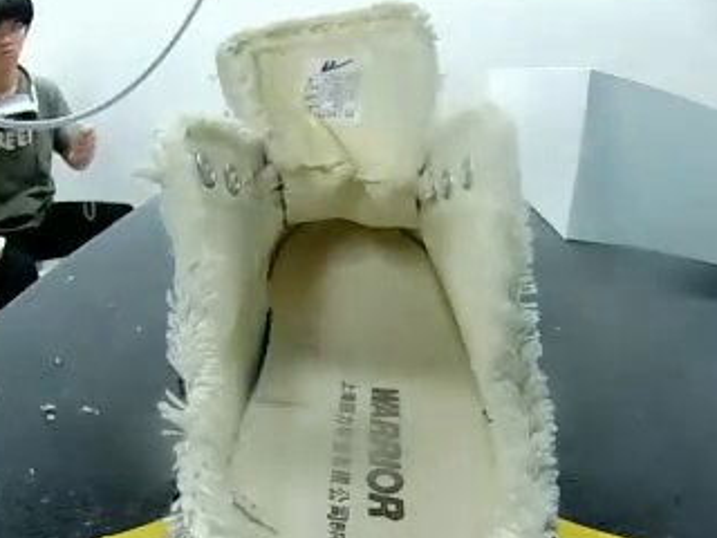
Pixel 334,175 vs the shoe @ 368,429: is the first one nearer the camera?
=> No
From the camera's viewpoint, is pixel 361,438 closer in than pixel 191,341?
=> No
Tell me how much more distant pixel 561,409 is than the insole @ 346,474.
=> 6 centimeters
